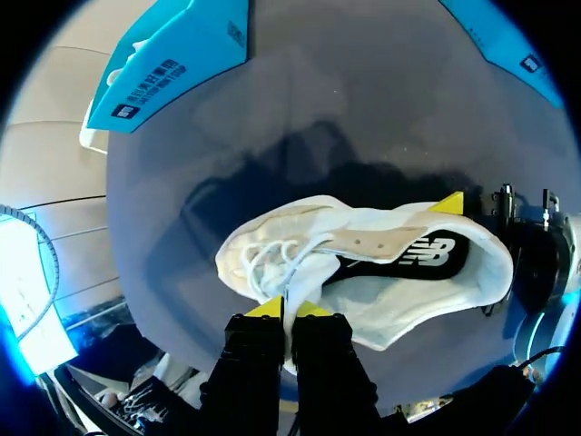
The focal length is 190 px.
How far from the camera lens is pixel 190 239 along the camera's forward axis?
286 mm

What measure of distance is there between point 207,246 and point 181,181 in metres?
0.118

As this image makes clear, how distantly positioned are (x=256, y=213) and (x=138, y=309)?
56.9cm

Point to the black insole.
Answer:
(390,265)

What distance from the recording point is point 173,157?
277 millimetres

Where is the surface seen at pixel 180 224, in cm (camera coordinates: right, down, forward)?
(-18.5, 0.4, 29.0)

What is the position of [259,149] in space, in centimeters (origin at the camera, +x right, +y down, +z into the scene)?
(-3.7, -9.1, 22.6)

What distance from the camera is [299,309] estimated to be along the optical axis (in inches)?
3.88

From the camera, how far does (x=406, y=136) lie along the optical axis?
170mm

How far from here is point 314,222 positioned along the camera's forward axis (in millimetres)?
157

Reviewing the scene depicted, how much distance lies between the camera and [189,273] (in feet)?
0.984

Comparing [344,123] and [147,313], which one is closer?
[344,123]

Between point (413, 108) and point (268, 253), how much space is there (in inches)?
8.88

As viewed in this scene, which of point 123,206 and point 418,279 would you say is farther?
point 123,206

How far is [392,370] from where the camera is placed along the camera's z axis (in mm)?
207

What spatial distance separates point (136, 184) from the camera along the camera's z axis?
0.331 metres

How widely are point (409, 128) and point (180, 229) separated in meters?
0.366

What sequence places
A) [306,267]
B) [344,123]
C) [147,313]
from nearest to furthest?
[306,267] < [344,123] < [147,313]
